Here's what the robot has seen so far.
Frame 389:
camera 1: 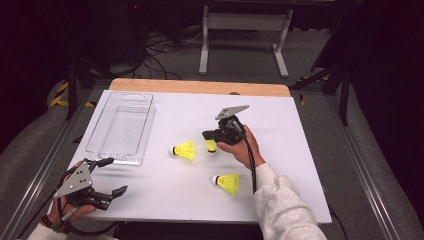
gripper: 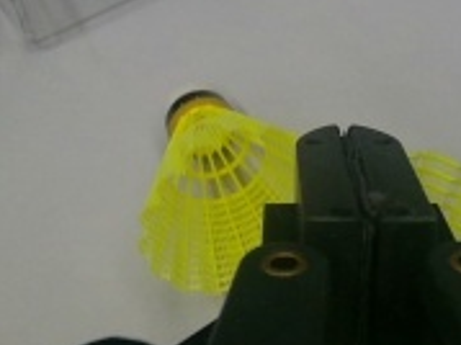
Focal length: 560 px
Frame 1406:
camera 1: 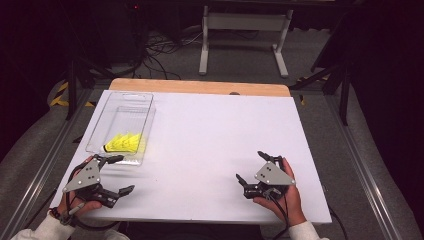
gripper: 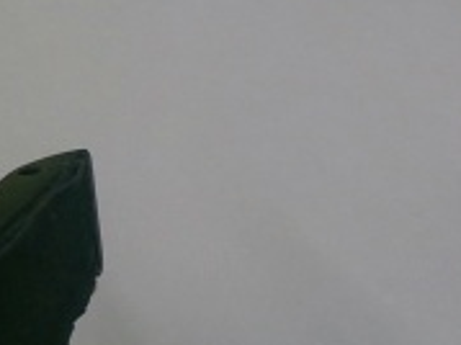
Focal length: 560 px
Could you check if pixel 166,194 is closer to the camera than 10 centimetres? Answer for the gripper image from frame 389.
no
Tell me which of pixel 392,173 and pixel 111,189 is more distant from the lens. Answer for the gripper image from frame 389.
I think pixel 111,189.
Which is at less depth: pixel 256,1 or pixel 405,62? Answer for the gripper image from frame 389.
Pixel 405,62 is the nearer one.
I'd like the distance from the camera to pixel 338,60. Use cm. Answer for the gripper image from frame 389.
It's roughly 23.9 centimetres from the lens.
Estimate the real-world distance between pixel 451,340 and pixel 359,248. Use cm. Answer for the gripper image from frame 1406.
Just about 4.7 centimetres.
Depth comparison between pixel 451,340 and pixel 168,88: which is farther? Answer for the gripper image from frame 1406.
Farther: pixel 168,88
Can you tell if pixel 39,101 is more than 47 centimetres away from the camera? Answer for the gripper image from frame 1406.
no
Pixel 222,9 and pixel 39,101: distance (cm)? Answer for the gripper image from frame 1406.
approx 12.1 centimetres
